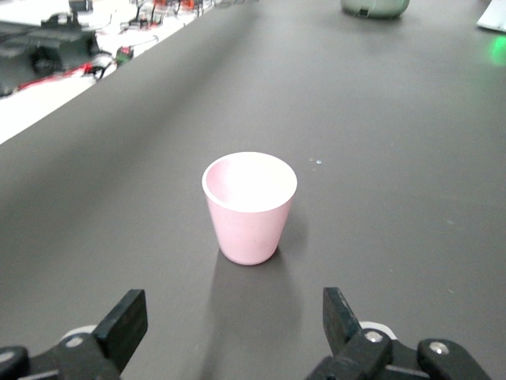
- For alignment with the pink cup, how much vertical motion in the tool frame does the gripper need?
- up: 2.3 inches
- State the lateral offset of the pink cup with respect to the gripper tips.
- right: 0.2 inches
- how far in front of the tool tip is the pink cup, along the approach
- about 5.2 inches
